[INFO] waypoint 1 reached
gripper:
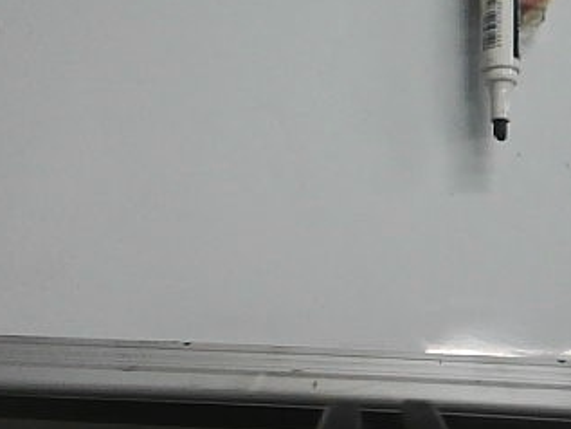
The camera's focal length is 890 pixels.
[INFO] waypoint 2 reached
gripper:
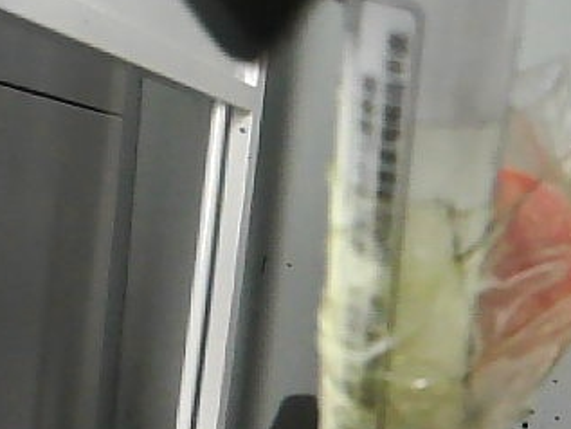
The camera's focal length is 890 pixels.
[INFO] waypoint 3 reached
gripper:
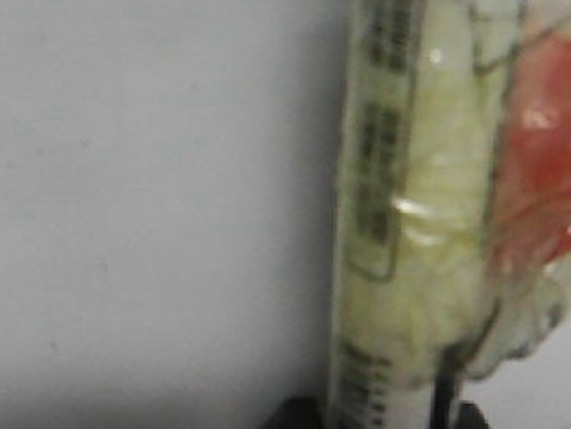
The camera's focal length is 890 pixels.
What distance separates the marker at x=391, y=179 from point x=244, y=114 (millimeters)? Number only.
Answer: 28
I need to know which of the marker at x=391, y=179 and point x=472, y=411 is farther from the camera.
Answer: point x=472, y=411
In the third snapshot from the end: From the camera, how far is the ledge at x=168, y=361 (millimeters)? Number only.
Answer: 326
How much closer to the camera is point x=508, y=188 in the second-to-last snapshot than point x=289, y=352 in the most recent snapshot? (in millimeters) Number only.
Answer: 23
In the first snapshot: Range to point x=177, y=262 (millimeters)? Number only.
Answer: 336
